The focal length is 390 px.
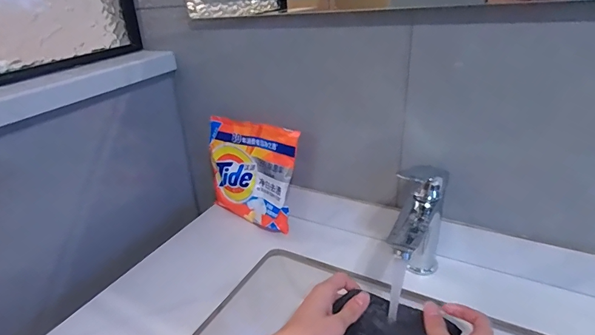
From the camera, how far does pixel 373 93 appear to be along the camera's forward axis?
0.626 m

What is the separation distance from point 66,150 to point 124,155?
11.5 cm

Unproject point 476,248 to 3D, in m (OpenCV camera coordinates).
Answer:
(0.258, 0.119, 0.598)

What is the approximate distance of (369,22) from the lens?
21.15 inches

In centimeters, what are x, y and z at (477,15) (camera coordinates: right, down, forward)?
(20.9, -17.9, 48.6)

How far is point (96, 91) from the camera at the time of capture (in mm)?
579

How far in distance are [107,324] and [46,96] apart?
1.079 ft

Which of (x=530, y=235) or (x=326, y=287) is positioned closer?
(x=326, y=287)

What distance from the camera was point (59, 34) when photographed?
605 millimetres

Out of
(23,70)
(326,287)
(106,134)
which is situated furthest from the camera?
(106,134)

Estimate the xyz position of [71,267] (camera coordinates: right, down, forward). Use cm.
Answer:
(-38.5, 17.0, 61.9)

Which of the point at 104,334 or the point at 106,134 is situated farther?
the point at 106,134

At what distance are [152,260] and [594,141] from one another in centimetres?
65.9

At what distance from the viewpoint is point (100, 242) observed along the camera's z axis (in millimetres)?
662

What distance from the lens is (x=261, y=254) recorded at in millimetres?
639

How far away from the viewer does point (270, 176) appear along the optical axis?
0.657 metres

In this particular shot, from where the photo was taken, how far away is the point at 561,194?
0.570 metres

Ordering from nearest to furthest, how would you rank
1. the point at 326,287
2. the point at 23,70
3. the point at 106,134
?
the point at 326,287 → the point at 23,70 → the point at 106,134

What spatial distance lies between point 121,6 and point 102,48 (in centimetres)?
9.4

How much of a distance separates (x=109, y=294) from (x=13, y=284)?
154 millimetres

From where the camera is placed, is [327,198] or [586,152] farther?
[327,198]

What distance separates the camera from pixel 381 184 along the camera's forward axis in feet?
2.073

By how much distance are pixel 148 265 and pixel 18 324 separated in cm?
21.5
